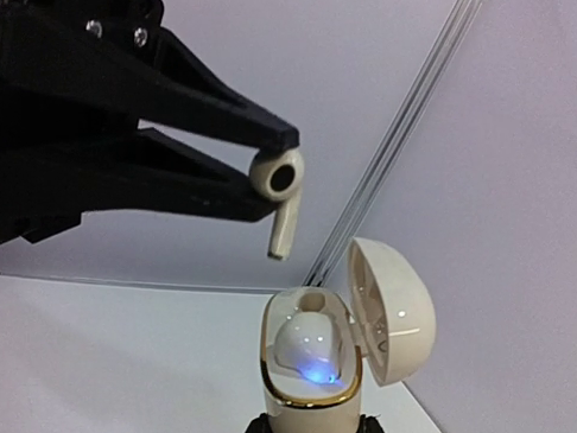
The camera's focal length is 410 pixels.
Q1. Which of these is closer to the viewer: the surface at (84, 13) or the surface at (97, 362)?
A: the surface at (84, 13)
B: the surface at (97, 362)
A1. A

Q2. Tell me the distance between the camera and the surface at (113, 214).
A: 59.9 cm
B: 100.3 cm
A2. A

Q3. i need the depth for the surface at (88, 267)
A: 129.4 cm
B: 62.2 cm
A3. B

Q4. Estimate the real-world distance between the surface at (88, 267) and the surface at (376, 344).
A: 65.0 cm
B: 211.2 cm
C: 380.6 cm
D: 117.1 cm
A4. A

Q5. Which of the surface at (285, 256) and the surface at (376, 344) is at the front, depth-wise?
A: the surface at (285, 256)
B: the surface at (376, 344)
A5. B

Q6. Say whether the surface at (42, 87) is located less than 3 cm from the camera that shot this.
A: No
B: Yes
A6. A

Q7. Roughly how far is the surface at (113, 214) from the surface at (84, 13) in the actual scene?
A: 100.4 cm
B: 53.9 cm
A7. B

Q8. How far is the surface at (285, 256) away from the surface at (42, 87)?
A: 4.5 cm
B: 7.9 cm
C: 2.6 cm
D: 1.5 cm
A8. B

